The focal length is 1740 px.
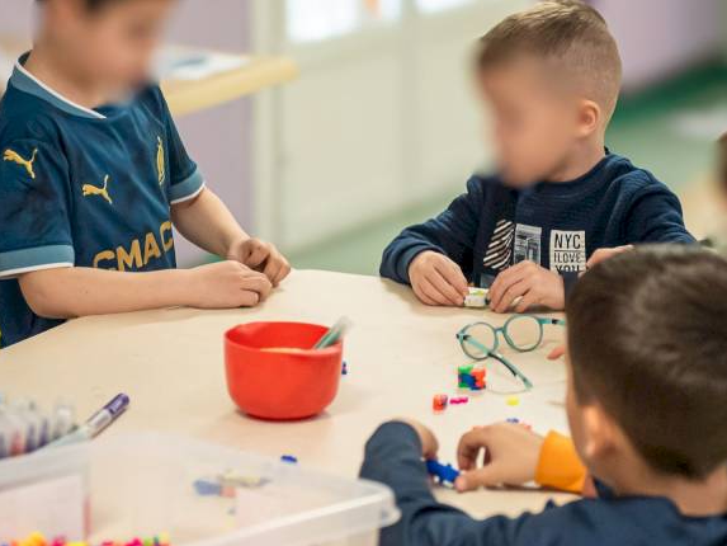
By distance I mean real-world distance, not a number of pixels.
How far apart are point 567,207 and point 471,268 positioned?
0.20m

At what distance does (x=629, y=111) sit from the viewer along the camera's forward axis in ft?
18.9

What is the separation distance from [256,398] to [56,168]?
17.4 inches

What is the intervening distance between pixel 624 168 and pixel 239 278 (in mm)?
441

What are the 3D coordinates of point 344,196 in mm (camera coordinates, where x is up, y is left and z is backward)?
(198, 49, -4476)

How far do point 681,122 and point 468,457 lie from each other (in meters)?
4.33

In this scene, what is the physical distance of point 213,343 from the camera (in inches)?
69.2

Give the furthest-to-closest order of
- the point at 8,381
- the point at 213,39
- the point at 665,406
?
1. the point at 213,39
2. the point at 8,381
3. the point at 665,406

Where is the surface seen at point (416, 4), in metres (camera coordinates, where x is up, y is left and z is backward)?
(0.73, -0.14, -4.68)

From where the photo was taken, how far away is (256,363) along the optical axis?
1529 mm

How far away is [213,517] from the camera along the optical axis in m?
1.33

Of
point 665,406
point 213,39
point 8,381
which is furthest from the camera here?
point 213,39

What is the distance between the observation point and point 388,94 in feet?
15.1

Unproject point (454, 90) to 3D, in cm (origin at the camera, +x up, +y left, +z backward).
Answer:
(51, -26, -489)

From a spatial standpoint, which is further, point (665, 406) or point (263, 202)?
point (263, 202)

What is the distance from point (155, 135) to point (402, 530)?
840mm

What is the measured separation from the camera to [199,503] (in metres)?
1.35

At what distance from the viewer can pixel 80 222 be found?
190 cm

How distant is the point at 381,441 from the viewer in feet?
4.65

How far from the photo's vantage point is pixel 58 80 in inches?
73.4

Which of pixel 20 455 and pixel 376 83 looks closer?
pixel 20 455

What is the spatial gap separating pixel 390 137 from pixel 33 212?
2875 mm

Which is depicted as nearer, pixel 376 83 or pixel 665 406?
pixel 665 406
